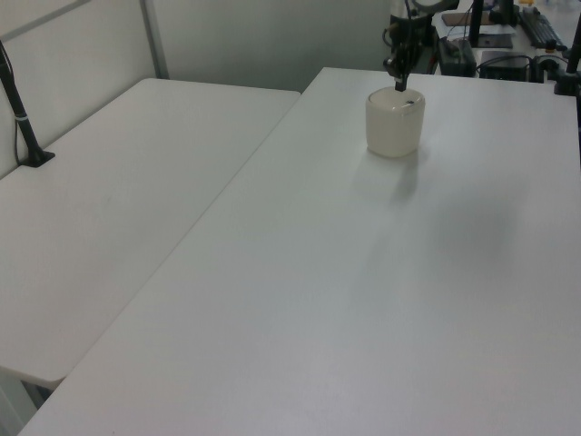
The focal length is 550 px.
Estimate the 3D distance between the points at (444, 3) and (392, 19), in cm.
19.0
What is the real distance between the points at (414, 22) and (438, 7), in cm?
15.4
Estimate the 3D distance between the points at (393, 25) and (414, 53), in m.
0.088
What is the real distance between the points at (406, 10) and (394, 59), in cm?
10.8
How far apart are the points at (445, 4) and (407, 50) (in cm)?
21.6
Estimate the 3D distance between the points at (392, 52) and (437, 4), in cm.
21.3
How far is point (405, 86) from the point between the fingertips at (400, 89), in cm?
1.4
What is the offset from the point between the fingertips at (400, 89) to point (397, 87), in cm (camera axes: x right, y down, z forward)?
-1.1, -0.1, -1.4
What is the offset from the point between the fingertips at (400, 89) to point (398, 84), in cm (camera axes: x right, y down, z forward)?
-1.1, -0.7, -2.2
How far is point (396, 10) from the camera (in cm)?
112.5
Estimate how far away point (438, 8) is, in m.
0.992
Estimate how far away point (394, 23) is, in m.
1.153
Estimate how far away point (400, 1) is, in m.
1.107
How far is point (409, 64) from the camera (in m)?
1.231
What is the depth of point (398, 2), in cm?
111.1
